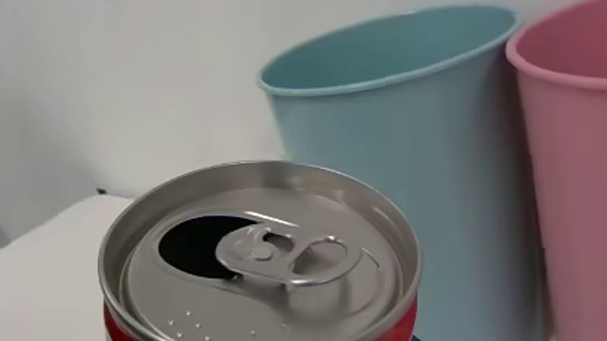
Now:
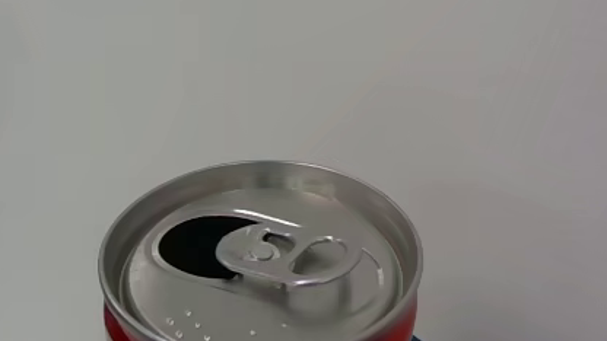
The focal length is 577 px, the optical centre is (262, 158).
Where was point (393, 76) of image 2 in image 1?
out of view
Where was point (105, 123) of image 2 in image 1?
out of view
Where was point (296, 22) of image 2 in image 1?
out of view
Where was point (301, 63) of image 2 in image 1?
out of view
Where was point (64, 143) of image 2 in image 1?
out of view
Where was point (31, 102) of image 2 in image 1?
out of view
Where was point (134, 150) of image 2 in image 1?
out of view
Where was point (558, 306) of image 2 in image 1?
out of view
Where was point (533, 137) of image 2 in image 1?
out of view
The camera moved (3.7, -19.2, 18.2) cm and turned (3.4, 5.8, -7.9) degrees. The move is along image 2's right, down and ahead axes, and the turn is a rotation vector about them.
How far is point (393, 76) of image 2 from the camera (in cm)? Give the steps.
Match in image 1: out of view, so can't triangulate
Depth ≈ 18.4 cm
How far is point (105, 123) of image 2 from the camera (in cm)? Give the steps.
Match in image 1: out of view, so can't triangulate
Depth ≈ 29.1 cm
